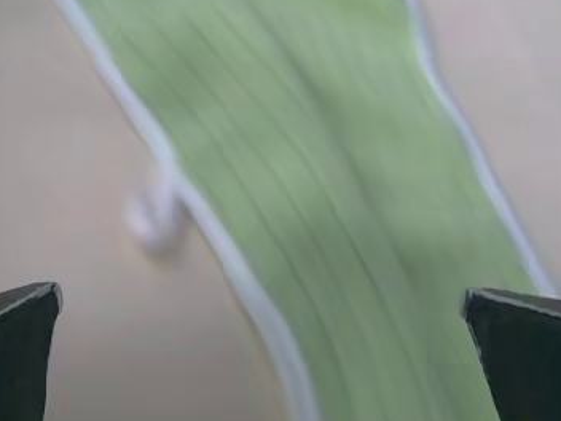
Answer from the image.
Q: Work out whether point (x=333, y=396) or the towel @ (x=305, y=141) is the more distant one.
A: When point (x=333, y=396) and the towel @ (x=305, y=141) are compared by camera distance, the farther is the towel @ (x=305, y=141).
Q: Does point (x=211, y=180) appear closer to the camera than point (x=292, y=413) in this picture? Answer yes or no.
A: no
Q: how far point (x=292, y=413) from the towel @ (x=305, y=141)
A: Point (x=292, y=413) and the towel @ (x=305, y=141) are 11.2 cm apart.
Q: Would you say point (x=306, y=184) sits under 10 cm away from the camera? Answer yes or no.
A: no
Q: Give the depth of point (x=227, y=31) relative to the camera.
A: From the lens, point (x=227, y=31) is about 28.8 cm away.
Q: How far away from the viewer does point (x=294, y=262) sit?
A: In this image, the depth of point (x=294, y=262) is roughly 23.0 cm.
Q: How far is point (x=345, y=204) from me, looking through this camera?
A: The z-distance from the camera to point (x=345, y=204) is 24.9 cm.
